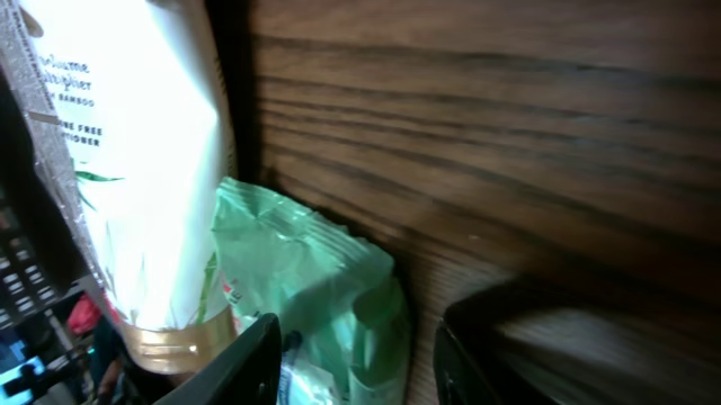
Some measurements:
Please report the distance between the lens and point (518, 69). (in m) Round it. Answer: 0.06
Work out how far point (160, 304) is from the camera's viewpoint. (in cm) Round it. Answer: 13
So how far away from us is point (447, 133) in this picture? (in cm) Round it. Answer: 8
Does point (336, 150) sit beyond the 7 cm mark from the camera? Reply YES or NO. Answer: YES
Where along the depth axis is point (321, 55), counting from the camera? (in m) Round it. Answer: 0.09
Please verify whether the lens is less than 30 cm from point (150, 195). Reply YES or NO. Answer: YES
